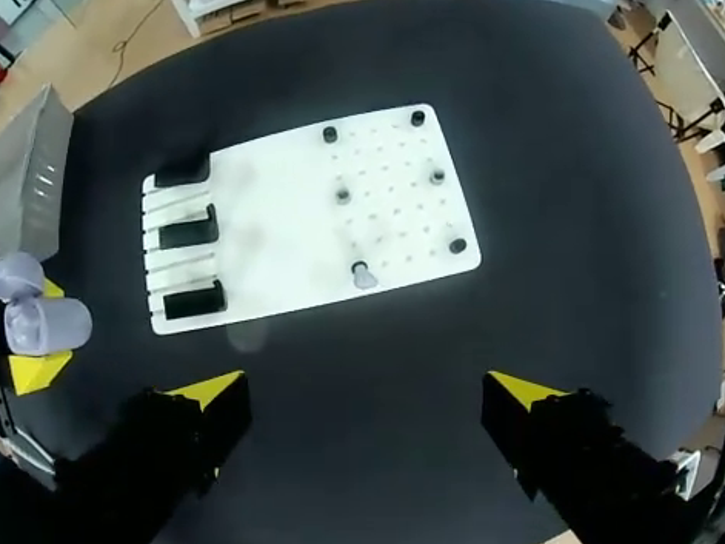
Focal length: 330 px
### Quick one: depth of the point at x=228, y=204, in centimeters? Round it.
About 27 centimeters.

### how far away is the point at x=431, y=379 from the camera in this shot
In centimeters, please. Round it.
About 25 centimeters.

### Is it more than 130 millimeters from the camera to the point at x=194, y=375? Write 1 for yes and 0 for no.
1

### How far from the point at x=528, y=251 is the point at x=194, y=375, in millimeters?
About 318 millimeters.

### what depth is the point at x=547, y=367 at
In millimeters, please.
About 249 millimeters.

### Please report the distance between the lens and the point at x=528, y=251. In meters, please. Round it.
About 0.26 meters.

